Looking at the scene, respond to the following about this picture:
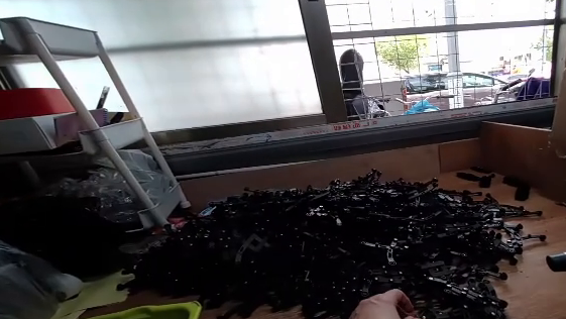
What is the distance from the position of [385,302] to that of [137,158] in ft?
2.121

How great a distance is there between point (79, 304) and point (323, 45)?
0.871 meters

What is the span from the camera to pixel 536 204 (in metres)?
0.597

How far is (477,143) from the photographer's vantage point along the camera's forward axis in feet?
2.943

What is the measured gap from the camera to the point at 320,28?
0.823 meters

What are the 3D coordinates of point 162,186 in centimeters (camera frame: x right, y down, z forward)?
(-27.3, 8.9, 85.1)

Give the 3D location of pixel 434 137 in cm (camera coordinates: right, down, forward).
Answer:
(46.2, -9.3, 90.2)

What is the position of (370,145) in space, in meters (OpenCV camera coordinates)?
(0.254, -0.055, 0.895)

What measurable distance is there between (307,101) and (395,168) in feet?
1.232

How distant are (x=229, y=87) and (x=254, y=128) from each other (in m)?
0.170

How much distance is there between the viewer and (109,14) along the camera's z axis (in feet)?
2.822

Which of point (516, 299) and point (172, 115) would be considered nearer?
point (516, 299)

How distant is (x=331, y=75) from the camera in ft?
2.842

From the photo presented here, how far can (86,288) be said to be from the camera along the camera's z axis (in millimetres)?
664

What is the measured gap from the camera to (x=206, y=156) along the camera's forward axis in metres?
0.910

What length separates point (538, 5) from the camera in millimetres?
5338

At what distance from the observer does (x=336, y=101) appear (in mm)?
881

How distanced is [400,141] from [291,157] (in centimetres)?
32.9

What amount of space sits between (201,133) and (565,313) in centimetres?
89.7
